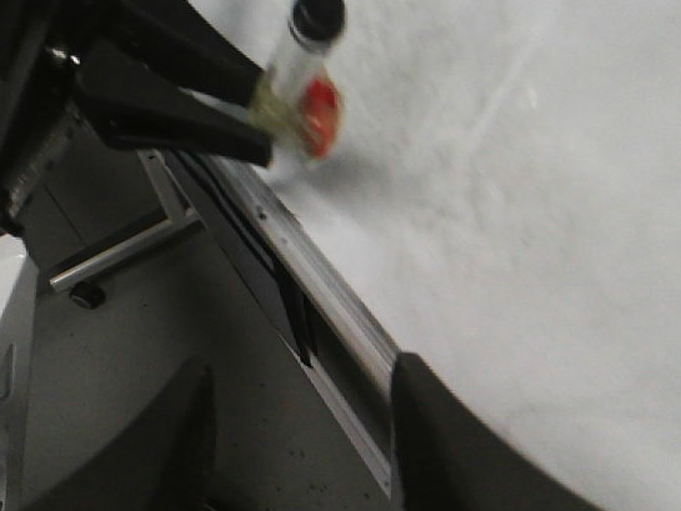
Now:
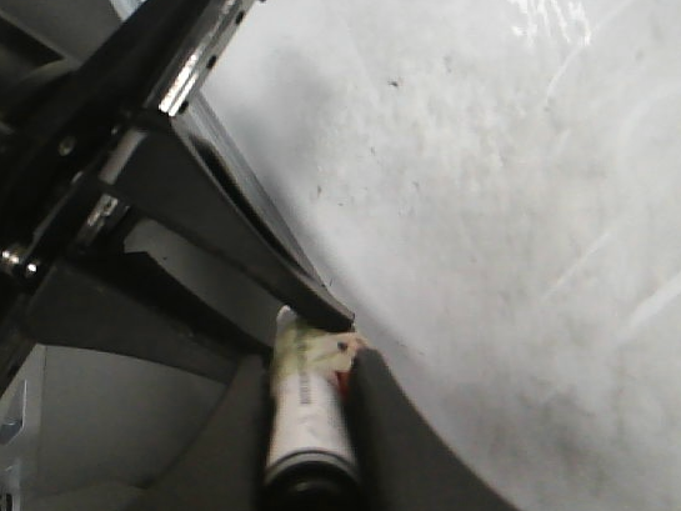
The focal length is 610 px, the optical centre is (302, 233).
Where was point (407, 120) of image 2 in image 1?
hidden
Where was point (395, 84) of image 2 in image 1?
hidden
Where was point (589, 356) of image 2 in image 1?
[456, 178]
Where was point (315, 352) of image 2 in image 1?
moved
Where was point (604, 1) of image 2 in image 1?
out of view
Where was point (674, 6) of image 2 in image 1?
out of view
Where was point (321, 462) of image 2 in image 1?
on the gripper
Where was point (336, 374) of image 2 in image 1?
on the gripper
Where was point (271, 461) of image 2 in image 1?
on the gripper
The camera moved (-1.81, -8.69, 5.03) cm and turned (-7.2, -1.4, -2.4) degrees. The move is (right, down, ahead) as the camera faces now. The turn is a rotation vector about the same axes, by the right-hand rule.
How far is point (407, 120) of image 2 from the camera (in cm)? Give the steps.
In image 1: hidden, so can't triangulate
Estimated depth ≈ 23.0 cm
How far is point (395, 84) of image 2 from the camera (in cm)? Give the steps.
In image 1: hidden, so can't triangulate
Estimated depth ≈ 23.3 cm
